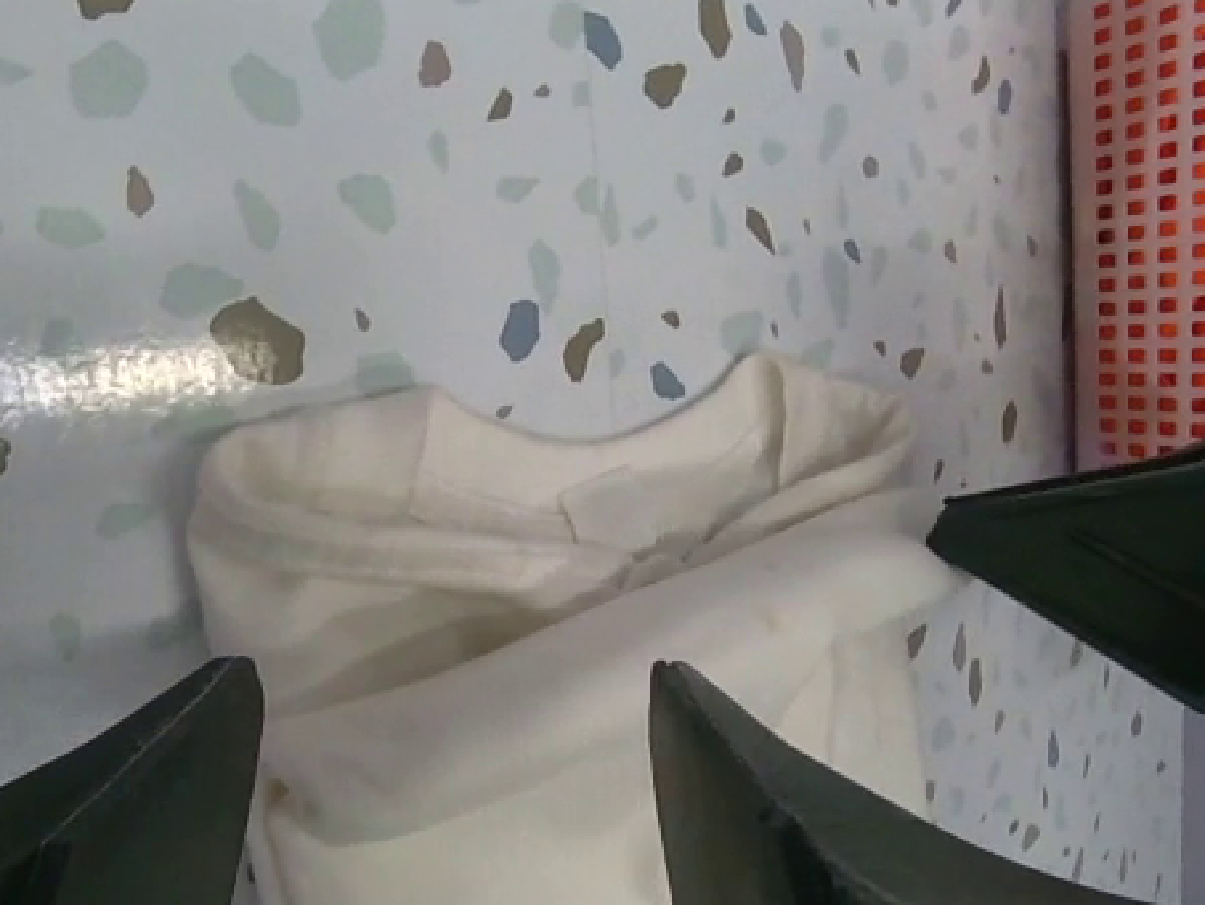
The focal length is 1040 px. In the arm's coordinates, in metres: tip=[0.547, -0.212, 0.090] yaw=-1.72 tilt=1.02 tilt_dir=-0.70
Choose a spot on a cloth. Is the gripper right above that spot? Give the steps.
Cloth: pixel (452, 587)
Going straight down, the gripper lands at: (246, 631)
Offset right in the image: about 0.043 m
Offset up in the image: about 0.006 m
Image right, in the arm's axes = (cos(yaw), sin(yaw)) = (cos(-1.72), sin(-1.72)) = (-0.149, -0.989)
Image up, in the arm's axes = (-sin(yaw), cos(yaw)) = (0.989, -0.149)
Move = offset right * image right + offset up * image up = 0.043 * (-0.149, -0.989) + 0.006 * (0.989, -0.149) = (0.000, -0.043) m
Target = tip + move = (0.547, -0.212) + (0.000, -0.043) = (0.547, -0.255) m
Length of the move = sqrt(0.000^2 + (-0.043)^2) = 0.043 m
Lined up (within 0.02 m)? 0.043 >= 0.02, so no
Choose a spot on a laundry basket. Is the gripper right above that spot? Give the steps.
Laundry basket: pixel (1201, 38)
Going straight down, the gripper lands at: (246, 631)
Offset right in the image: about 0.377 m
Offset up in the image: about 0.202 m
Image right, in the arm's axes = (cos(yaw), sin(yaw)) = (cos(-1.72), sin(-1.72)) = (-0.149, -0.989)
Image up, in the arm's axes = (-sin(yaw), cos(yaw)) = (0.989, -0.149)
Move = offset right * image right + offset up * image up = 0.377 * (-0.149, -0.989) + 0.202 * (0.989, -0.149) = (0.144, -0.403) m
Target = tip + move = (0.547, -0.212) + (0.144, -0.403) = (0.691, -0.615) m
Length of the move = sqrt(0.144^2 + (-0.403)^2) = 0.428 m
Lined up (within 0.02 m)? 0.428 >= 0.02, so no
